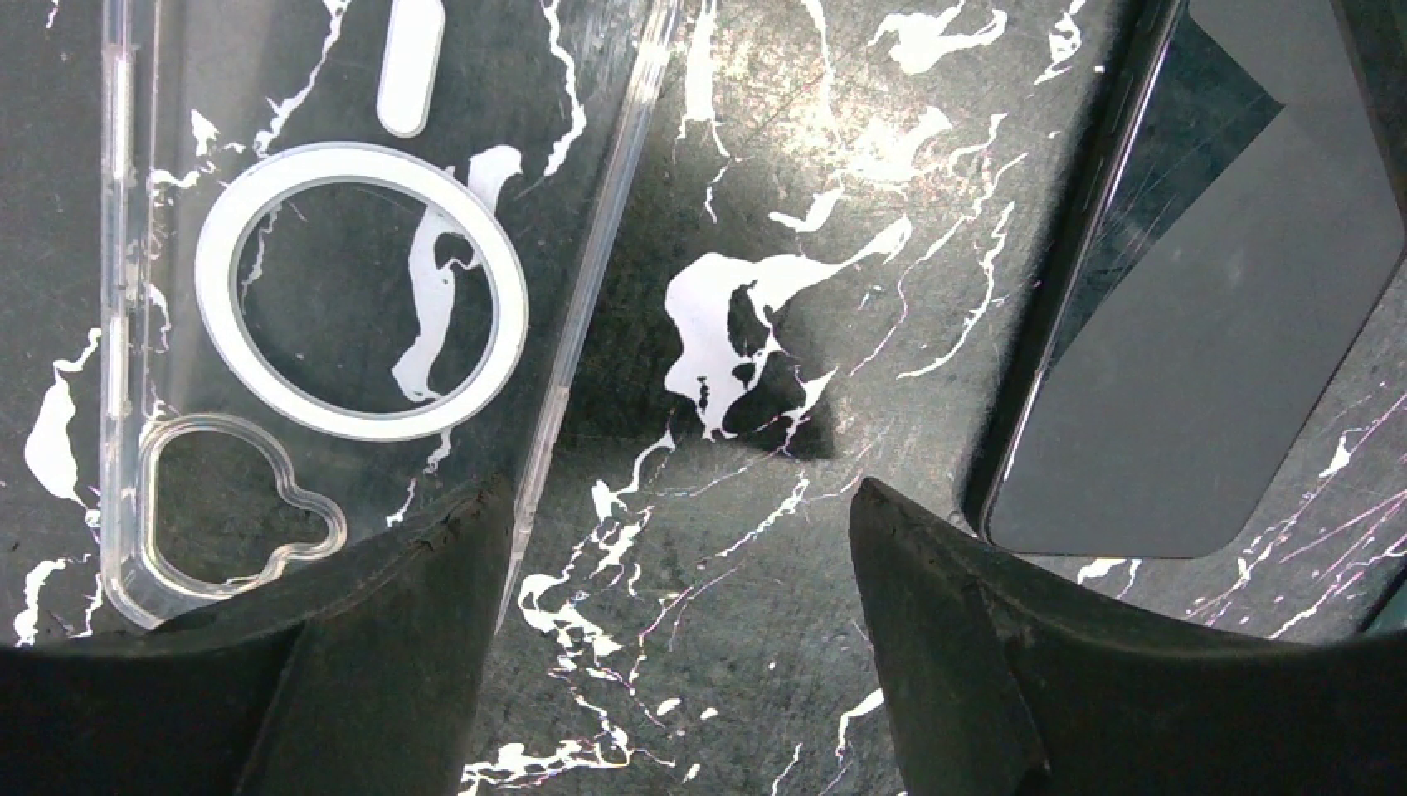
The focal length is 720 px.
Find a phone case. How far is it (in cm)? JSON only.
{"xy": [374, 150], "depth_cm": 11.9}
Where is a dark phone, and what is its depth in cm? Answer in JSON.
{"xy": [1228, 249], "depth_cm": 13.8}
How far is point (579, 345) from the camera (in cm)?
14.0
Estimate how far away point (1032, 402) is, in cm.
15.0
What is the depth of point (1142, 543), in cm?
17.2
